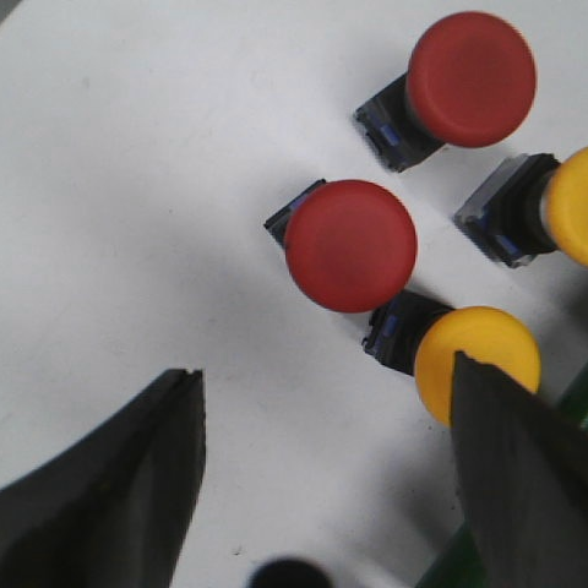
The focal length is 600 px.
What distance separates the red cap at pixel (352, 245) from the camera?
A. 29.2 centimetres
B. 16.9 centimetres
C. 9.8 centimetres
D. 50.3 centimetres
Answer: B.
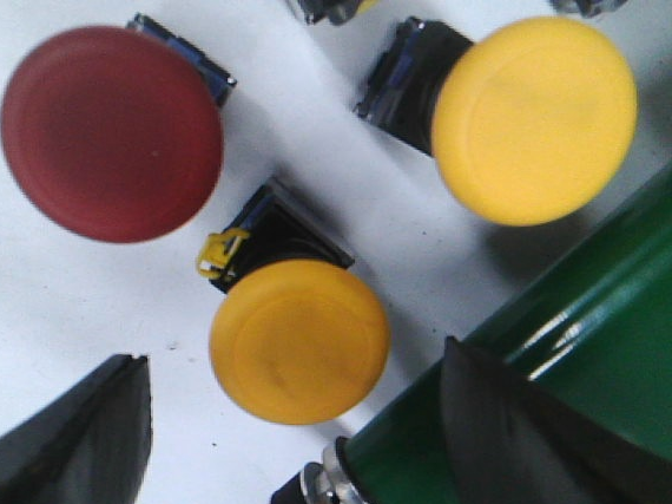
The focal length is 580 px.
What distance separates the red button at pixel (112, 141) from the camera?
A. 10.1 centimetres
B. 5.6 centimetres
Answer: A.
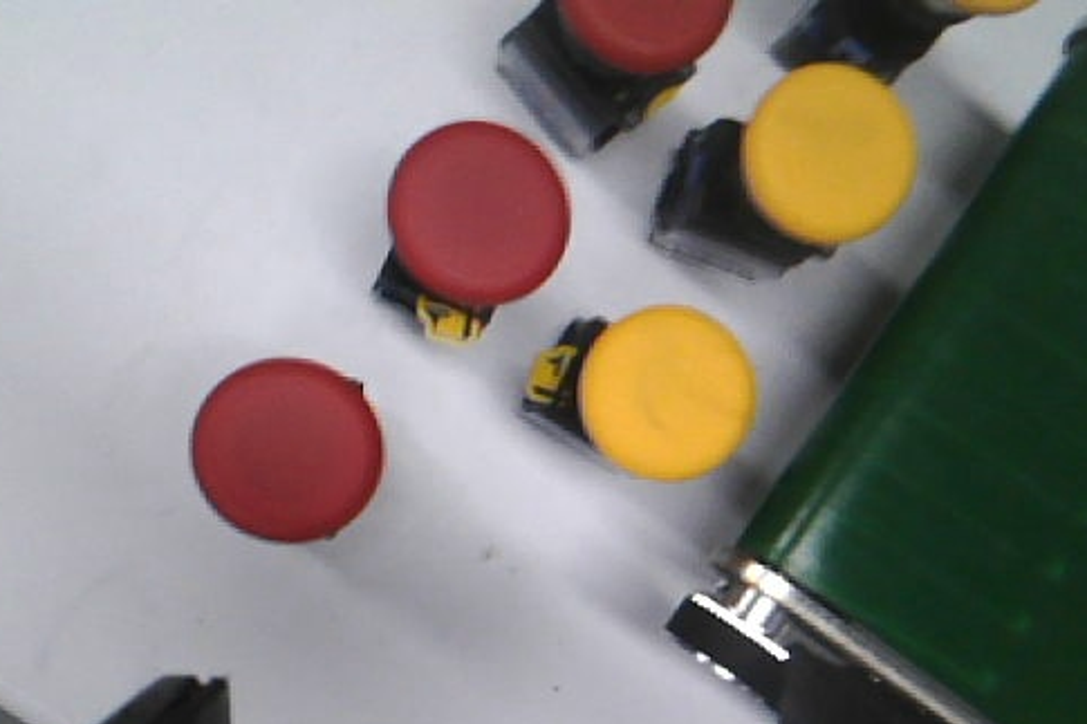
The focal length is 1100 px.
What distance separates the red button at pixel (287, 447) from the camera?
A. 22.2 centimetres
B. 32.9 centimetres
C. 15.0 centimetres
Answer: A.
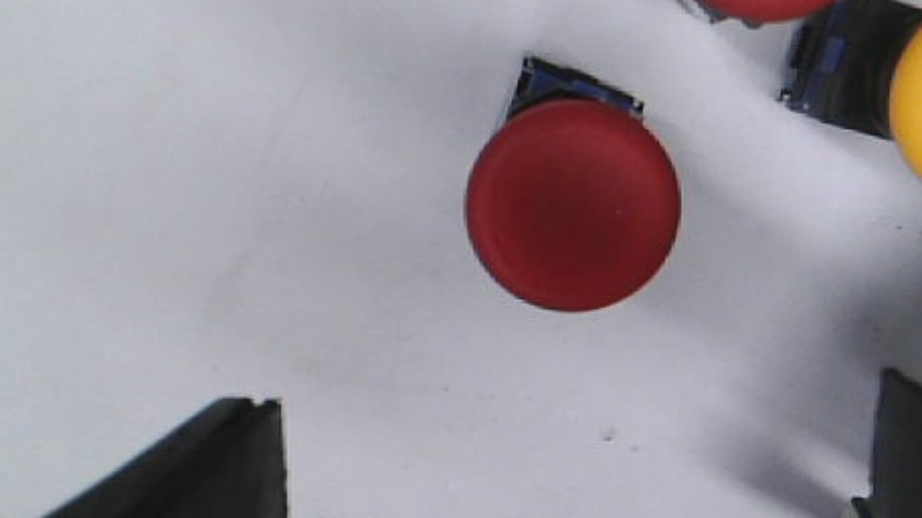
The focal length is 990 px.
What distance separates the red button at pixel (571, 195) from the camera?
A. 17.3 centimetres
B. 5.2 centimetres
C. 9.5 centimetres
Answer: A.
